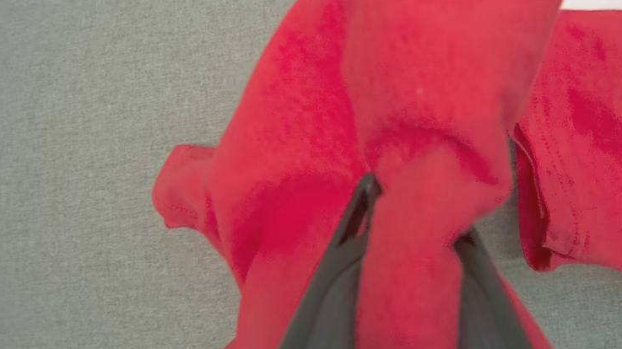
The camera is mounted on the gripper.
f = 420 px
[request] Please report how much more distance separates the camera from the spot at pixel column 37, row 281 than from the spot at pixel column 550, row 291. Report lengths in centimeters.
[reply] 9.4 cm
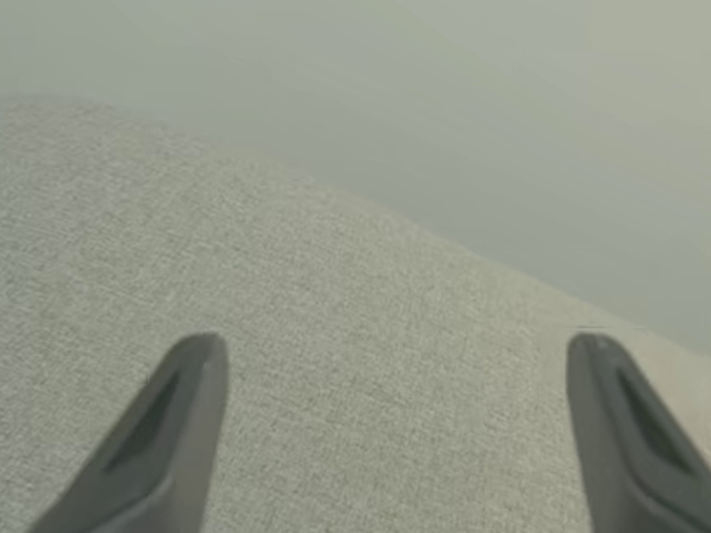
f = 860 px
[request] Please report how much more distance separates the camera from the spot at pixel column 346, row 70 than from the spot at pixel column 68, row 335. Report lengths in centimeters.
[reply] 41.8 cm
